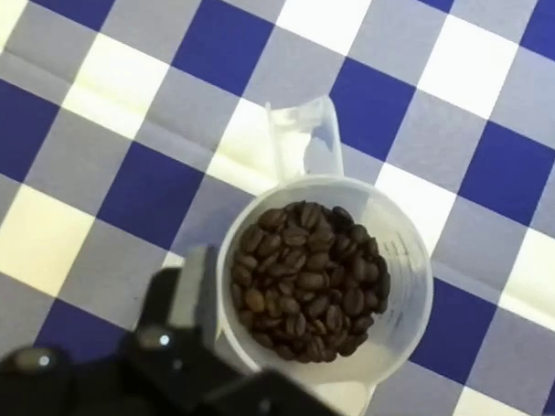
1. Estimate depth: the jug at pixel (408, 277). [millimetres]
273 mm.
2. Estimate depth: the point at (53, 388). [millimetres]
102 mm.
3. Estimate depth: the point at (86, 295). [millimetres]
330 mm.
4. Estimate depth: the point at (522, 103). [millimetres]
352 mm.
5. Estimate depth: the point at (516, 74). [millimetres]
353 mm.
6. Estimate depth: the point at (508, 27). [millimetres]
355 mm.
